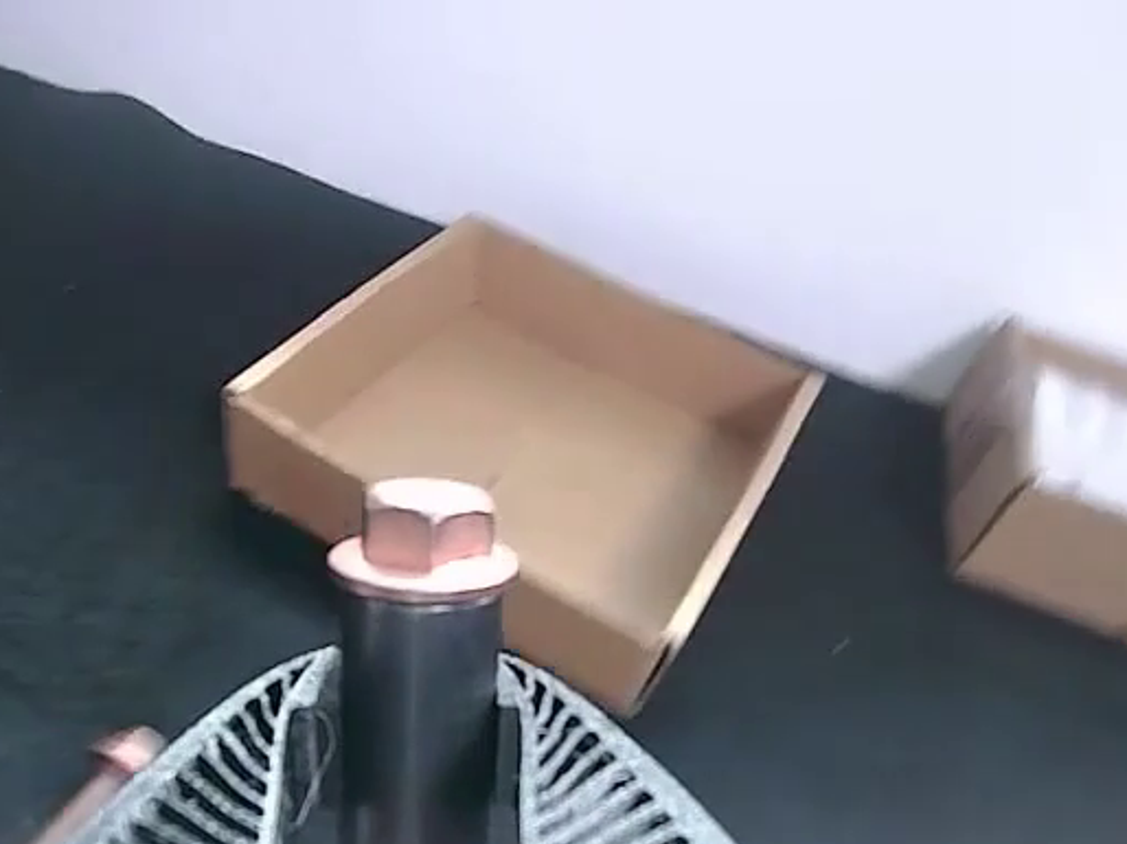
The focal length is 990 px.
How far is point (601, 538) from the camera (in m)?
0.346
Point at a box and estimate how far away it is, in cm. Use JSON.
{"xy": [1046, 417], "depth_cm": 36.7}
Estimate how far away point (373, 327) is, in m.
0.363
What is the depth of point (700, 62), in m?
0.390
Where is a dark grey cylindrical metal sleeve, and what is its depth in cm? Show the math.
Position in the image: (417, 735)
Opposite edges: (340, 739), (496, 739)
Size in pixels = 496 - 340 = 156 px
Physical size ≈ 1.9 cm
Depth = focal length * physical size / size in pixels = 990 * 1.9 / 156 = 12.1 cm
